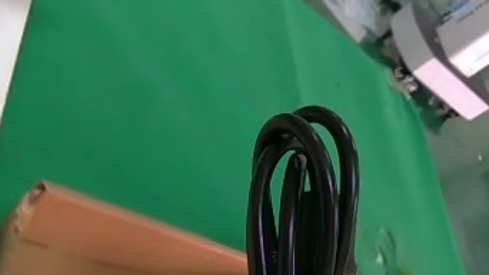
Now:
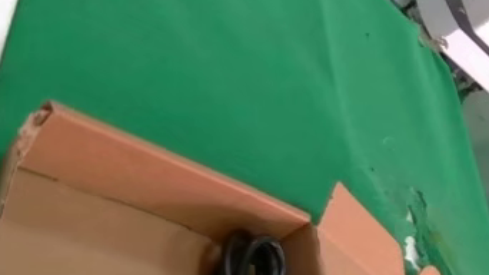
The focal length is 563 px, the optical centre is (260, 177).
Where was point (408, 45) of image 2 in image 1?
[377, 90]
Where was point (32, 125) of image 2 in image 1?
[27, 204]
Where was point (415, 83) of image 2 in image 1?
[385, 126]
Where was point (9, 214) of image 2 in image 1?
out of view
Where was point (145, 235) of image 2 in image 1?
out of view
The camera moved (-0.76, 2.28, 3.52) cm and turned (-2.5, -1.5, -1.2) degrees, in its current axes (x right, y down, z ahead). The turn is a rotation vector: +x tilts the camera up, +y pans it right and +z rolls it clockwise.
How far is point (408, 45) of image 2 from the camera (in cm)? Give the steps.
Same point in image 1: (377, 90)
Lens distortion: small
Without the rotation = (377, 90) rotated by (2.5, 1.5, 1.2) degrees = (396, 67)
Disparity in y = 67 - 45 = 22 px
Pixels from centre = 67 - 177 = -110 px
Depth = (focal length * move down - pixels from centre * move ahead) / disparity = (563 * 2.28 - (-110) * 3.52) / 22 = (1283.64 - (-387.2)) / 22 = 1670.84 / 22 = 75.9 cm
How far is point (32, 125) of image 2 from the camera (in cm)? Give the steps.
Same point in image 1: (27, 204)
Lens distortion: small
Without the rotation = (27, 204) rotated by (2.5, 1.5, 1.2) degrees = (44, 175)
Disparity in y = 175 - 125 = 50 px
Pixels from centre = 175 - 177 = -2 px
Depth = (focal length * move down - pixels from centre * move ahead) / disparity = (563 * 2.28 - (-2) * 3.52) / 50 = (1283.64 - (-7.04)) / 50 = 1290.68 / 50 = 25.8 cm
